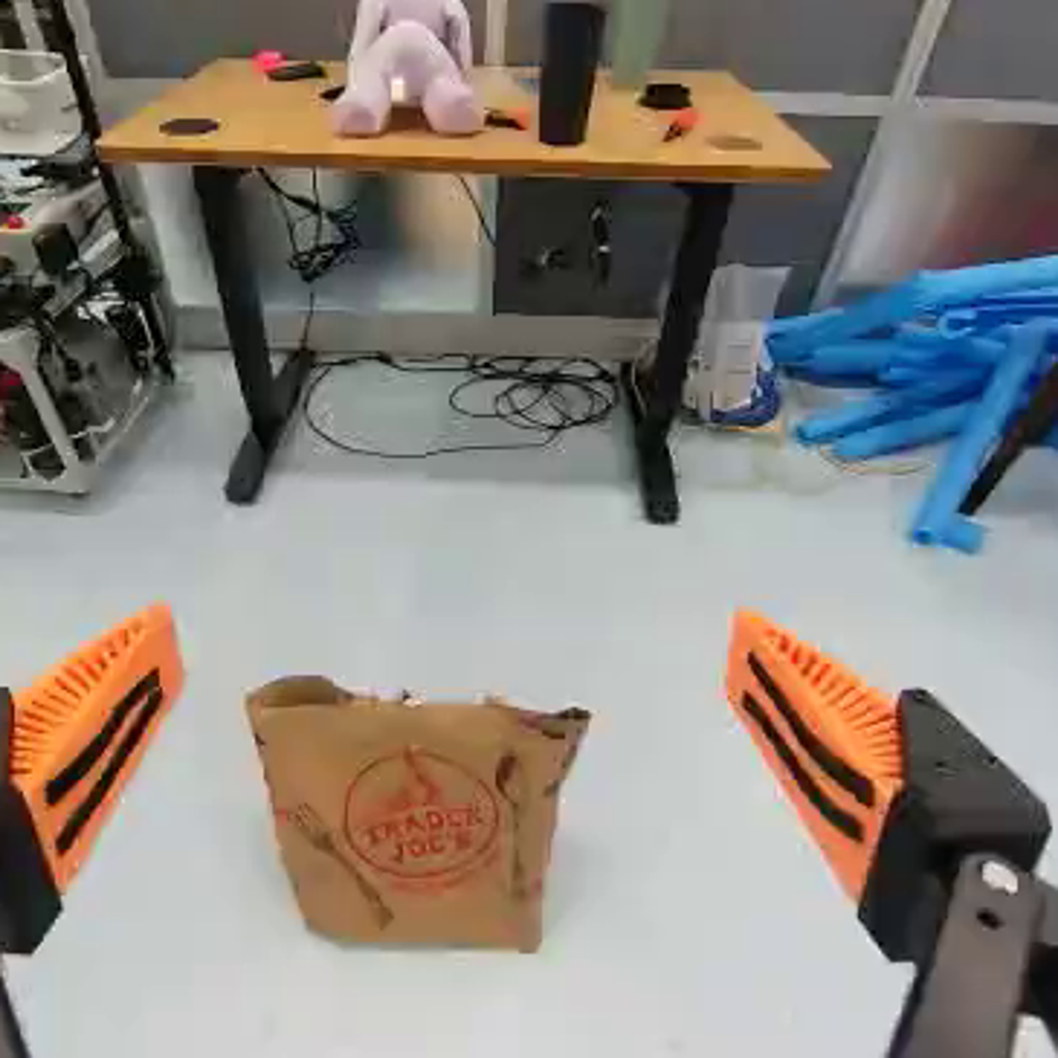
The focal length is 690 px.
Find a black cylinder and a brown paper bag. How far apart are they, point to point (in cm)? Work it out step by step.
Black cylinder: at (572, 33), depth ≈ 93.5 cm
Brown paper bag: at (410, 804), depth ≈ 76.3 cm
Offset across the image ≈ 98.6 cm
Depth offset = 93.5 − 76.3 = 17.2 cm
Straight-line distance = √(offset across the image² + depth offset²) = √(98.6² + 17.2²) = 100.1 cm
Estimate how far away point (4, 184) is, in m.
1.298
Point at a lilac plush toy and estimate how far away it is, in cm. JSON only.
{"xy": [410, 50], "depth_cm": 96.2}
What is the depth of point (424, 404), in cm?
169.9
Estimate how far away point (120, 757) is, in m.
0.149
